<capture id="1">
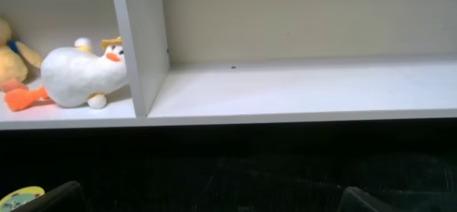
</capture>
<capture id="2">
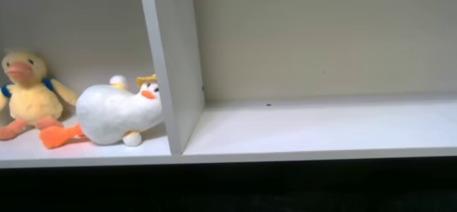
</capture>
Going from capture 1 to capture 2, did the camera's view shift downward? No.
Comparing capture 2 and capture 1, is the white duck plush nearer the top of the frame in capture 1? Yes.
